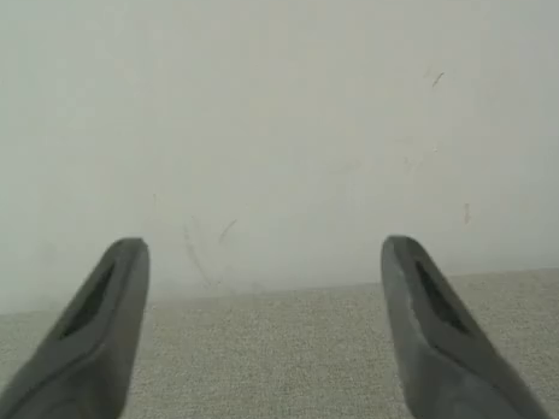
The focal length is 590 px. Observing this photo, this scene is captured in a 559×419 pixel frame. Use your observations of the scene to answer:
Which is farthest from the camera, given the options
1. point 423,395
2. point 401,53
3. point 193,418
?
point 401,53

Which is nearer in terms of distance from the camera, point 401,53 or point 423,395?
point 423,395

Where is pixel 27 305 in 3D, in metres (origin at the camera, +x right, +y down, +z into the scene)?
(-0.256, 0.097, 0.604)

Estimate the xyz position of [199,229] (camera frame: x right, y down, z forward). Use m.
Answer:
(-0.077, 0.019, 0.559)

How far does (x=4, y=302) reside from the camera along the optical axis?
0.60 meters

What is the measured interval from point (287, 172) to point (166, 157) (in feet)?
0.35

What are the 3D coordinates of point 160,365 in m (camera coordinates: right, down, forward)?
(-0.074, 0.097, 0.373)

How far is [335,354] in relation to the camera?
1.171 feet

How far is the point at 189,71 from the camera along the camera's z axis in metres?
0.48

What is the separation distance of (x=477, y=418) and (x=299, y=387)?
0.27 m

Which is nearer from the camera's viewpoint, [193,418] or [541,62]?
[193,418]

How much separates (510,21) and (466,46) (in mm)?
39

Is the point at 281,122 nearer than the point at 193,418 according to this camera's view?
No

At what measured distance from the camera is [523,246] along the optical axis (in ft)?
1.85

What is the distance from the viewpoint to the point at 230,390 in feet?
1.11

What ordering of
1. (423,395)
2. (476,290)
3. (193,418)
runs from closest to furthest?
(423,395)
(193,418)
(476,290)

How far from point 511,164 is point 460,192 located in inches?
1.99

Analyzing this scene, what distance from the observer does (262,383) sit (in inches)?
13.36

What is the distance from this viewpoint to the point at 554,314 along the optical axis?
0.36 metres

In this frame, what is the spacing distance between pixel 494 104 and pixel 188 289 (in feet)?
1.10

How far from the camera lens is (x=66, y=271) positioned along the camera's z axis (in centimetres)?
58.4

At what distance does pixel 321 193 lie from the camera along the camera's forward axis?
1.772 feet

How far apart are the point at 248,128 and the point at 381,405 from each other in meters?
0.27
